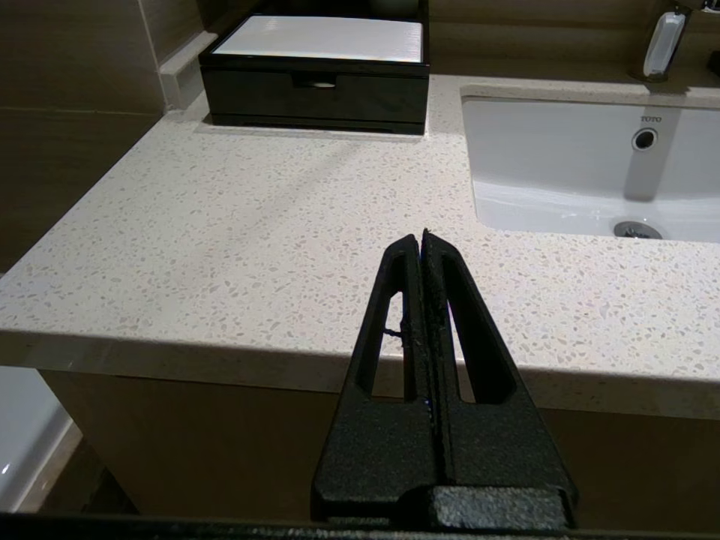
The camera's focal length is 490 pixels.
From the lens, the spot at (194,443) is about 37 centimeters away.
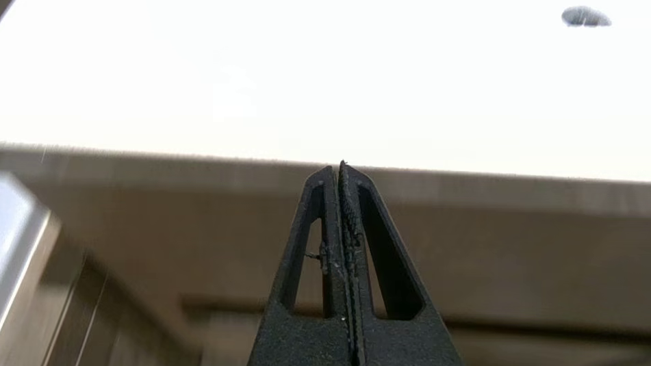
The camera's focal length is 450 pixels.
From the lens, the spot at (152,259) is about 37 centimeters away.
